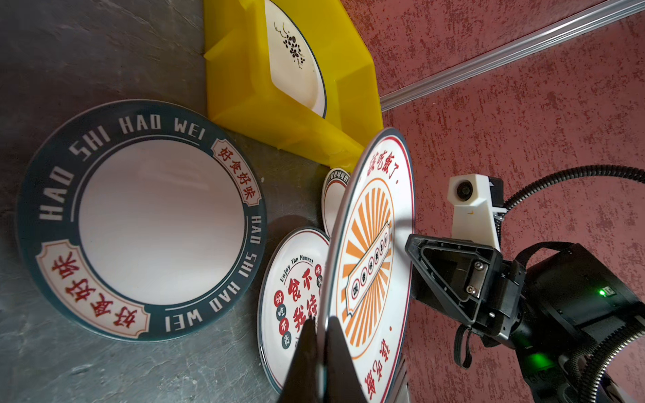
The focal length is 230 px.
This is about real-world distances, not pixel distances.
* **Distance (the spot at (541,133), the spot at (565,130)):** 0.042 metres
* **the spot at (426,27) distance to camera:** 0.498 metres
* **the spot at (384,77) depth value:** 0.652 metres
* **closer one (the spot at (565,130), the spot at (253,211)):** The spot at (253,211)
